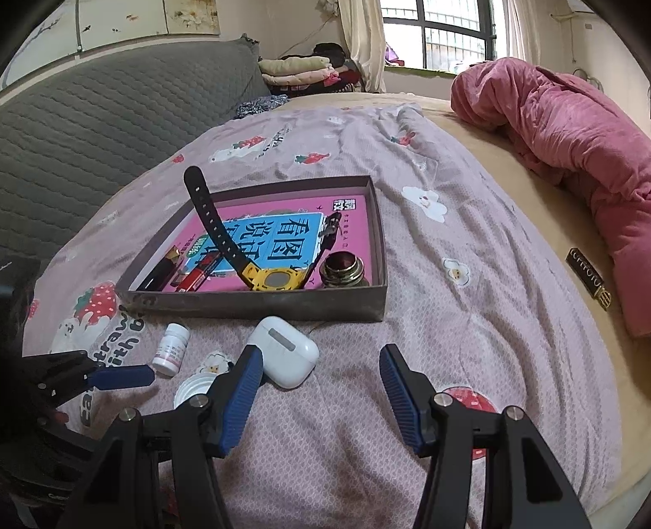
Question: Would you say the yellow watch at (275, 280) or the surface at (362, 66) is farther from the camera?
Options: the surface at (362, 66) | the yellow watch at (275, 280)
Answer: the surface at (362, 66)

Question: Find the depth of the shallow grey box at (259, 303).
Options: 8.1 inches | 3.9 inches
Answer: 8.1 inches

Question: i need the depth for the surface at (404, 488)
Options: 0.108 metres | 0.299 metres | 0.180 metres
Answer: 0.108 metres

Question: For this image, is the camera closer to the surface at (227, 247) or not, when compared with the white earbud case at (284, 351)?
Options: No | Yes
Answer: No

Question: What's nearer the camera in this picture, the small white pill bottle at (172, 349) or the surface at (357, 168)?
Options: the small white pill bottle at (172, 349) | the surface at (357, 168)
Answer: the small white pill bottle at (172, 349)

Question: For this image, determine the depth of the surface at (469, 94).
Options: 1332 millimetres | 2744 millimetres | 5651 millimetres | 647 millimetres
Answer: 647 millimetres

